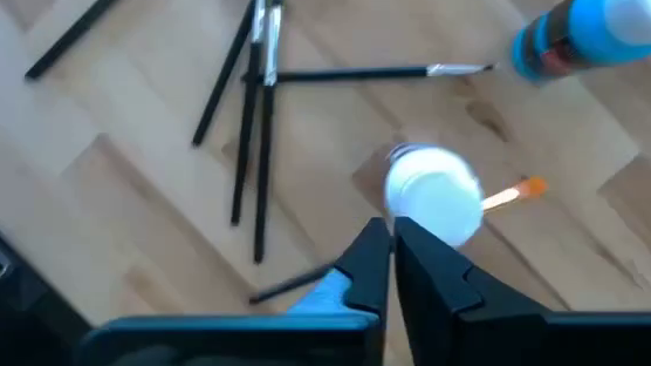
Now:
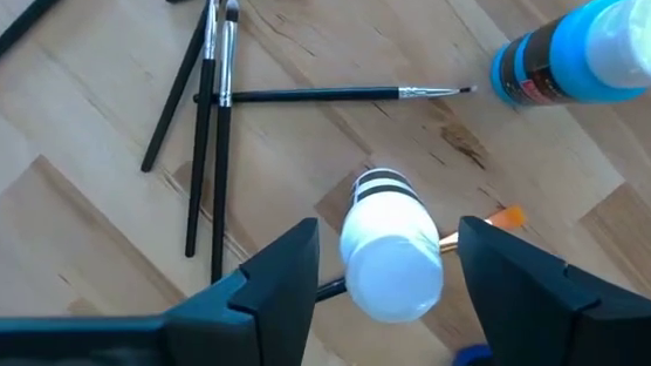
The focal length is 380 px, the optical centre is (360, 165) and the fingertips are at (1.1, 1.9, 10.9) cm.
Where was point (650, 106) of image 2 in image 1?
out of view
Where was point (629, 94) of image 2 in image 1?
[645, 51]
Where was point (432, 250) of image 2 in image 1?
[472, 185]
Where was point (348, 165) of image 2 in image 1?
[380, 139]
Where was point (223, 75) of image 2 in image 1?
[268, 57]
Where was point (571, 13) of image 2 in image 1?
out of view
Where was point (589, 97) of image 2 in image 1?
[607, 60]
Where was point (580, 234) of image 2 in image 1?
[599, 203]
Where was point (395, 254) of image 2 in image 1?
[439, 187]
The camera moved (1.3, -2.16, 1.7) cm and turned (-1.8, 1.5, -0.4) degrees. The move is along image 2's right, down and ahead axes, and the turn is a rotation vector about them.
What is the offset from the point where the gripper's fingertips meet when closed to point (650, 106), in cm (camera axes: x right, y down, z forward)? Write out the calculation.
In image 1: out of view, so can't triangulate
Depth ≈ 19.5 cm
Right of the camera ≈ 15.1 cm
Down from the camera ≈ -3.1 cm
Offset = (right, down, depth) - fingertips = (15.1, -3.1, 19.5) - (1.1, 1.9, 10.9) = (14.0, -5.0, 8.6) cm
Would the fingertips close on that exact spot? no
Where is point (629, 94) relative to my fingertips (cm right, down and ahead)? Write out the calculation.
In image 1: (645, 51)
Lens distortion: small
With the camera's turn undone = (645, 51) rotated by (1.8, -1.5, 0.4) degrees = (633, 42)
Disparity in y = 42 - 94 = -52 px
Pixels from centre = 42 - 165 = -123 px
Depth = (focal length · move down - pixels from centre · move ahead) / disparity = (380 · (-2.16) - (-123) · 1.7) / (-52) = (-820.8 - (-209.1)) / (-52) = -611.7 / (-52) = 11.8 cm
Right of the camera = (x - centre x) · depth / focal length = (629 - 360) · 11.8 / 380 = 8.4 cm
Down from the camera = (y - centre y) · depth / focal length = (94 - 165) · 11.8 / 380 = -2.2 cm
Offset = (right, down, depth) - fingertips = (8.4, -2.2, 11.8) - (1.1, 1.9, 10.9) = (7.3, -4.1, 0.9) cm
Would the fingertips close on that exact spot? no
